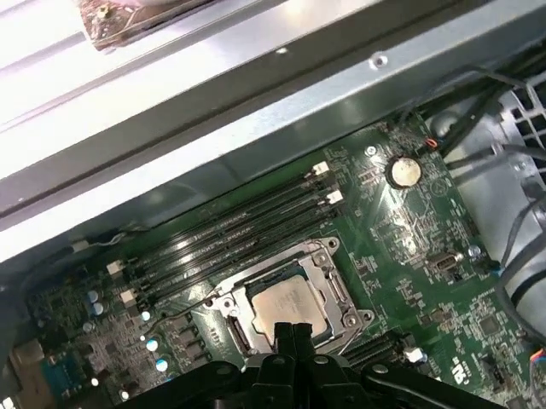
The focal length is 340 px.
[request] Distance of the surface at (205, 276) from the lens, in centimetres? Reply in plain English.
[reply] It's about 23.1cm away.
[request] Can you tell how far the cpu @ (285, 299) is from the camera, in centimetres? Reply in plain English.
[reply] Roughly 22.5cm.
[request] What is the Euclidean distance between the cpu @ (285, 299) and the surface at (363, 125), in centimetres? Reply in plain English.
[reply] About 13.0cm apart.
[request] Straight-line distance, the surface at (303, 267) to the surface at (375, 152), in centimetres? Reply in plain English.
[reply] My estimate is 9.4cm.
[request] Estimate the camera's range to the surface at (71, 327). Use centimetres. Reply in plain English.
[reply] The depth is 23.1cm.
[request] Does the surface at (303, 267) sit beyond the 10cm mark from the camera?
[reply] Yes
